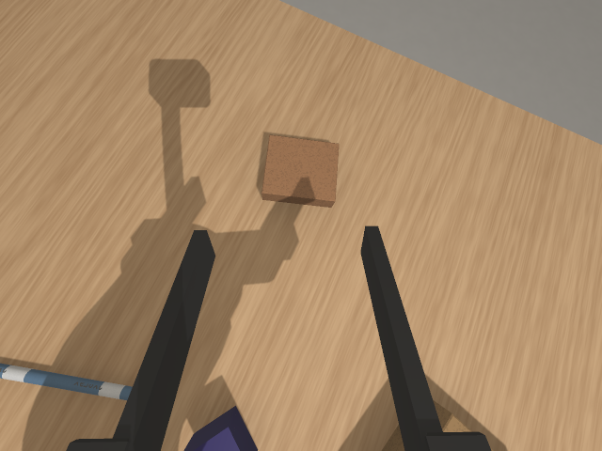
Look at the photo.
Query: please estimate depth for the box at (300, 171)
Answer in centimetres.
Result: It's 24.3 centimetres away.
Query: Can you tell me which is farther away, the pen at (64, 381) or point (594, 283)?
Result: Point (594, 283) is further.
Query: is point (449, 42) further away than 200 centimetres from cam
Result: no
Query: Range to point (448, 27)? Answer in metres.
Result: That's 1.251 metres.
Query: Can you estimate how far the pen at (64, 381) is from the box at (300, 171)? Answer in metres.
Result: My estimate is 0.239 metres.
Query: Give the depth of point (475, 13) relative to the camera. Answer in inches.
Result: About 50.5 inches.
